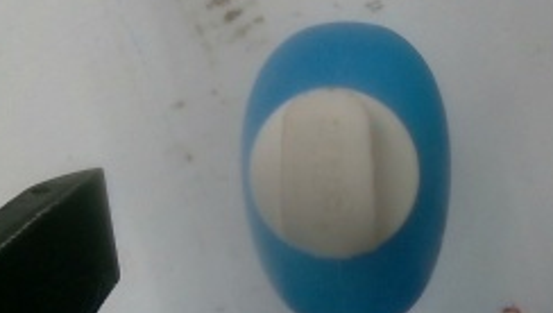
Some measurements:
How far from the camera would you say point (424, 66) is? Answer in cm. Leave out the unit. 26.6
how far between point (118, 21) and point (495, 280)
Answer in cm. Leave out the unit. 26.6
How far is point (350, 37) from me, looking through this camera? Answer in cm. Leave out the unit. 27.3
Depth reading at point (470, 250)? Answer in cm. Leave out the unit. 26.8
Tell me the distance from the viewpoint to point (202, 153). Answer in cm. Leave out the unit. 29.6
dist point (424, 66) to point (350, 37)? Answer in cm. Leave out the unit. 4.4
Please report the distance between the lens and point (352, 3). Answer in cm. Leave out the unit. 27.2
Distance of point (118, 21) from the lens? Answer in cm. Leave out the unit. 30.1
